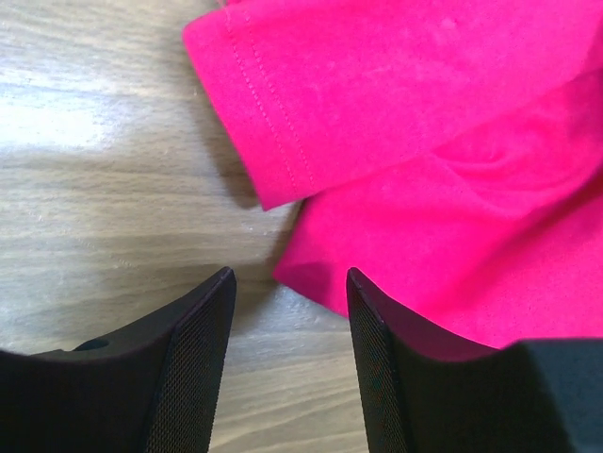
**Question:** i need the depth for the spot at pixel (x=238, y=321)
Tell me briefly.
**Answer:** Close to 0.158 m.

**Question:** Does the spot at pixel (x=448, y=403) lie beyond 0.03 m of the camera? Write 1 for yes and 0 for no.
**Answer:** 1

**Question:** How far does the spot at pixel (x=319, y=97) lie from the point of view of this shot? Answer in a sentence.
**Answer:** Its depth is about 0.131 m.

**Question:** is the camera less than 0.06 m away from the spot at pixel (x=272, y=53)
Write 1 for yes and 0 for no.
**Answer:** 0

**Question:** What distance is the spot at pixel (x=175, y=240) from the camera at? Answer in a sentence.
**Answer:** I'd say 0.142 m.

